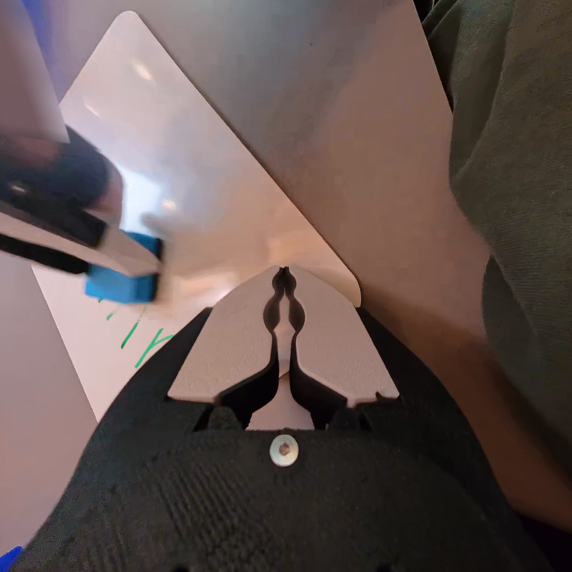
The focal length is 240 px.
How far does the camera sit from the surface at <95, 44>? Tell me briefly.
219 mm from the camera.
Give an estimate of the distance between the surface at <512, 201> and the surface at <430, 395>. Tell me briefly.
Just about 81 mm.
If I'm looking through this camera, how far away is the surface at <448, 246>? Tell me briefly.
123 mm, roughly.
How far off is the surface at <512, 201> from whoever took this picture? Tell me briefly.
90 mm or so.
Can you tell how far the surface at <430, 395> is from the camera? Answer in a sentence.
The camera is 65 mm from the surface at <430, 395>.
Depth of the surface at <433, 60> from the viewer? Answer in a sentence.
The depth is 128 mm.
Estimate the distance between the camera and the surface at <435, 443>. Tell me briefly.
Depth: 55 mm.
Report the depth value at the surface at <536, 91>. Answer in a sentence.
It's about 80 mm away.
